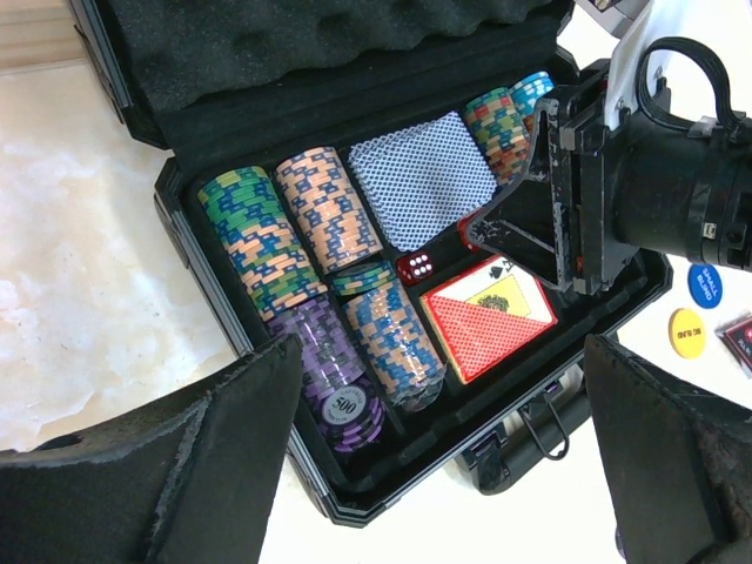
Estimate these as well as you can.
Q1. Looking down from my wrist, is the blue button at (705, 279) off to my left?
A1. no

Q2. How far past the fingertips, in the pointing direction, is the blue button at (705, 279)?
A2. 249 millimetres

